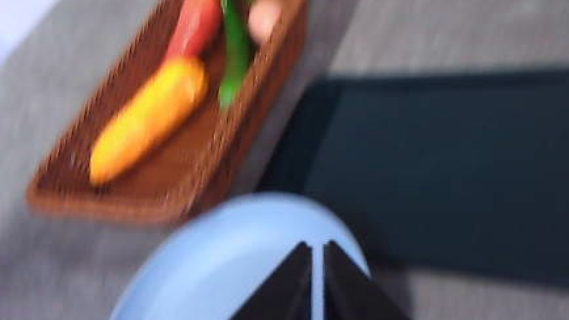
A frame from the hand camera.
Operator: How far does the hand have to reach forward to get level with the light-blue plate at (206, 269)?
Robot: I'd say 25.8cm.
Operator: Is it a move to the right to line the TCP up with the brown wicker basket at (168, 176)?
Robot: No
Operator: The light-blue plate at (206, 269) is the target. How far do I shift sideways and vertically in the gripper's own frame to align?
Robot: Move the gripper 7.9cm left and 18.9cm down.
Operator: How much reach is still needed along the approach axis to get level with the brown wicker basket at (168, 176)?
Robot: 35.8cm along the approach axis.
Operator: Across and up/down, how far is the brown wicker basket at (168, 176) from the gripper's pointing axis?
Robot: Move 12.8cm left and 16.4cm down.
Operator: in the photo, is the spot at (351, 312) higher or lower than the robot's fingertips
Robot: In the photo, the spot at (351, 312) appears lower than the robot's fingertips.
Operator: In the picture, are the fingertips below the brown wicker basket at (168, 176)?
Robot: Yes.
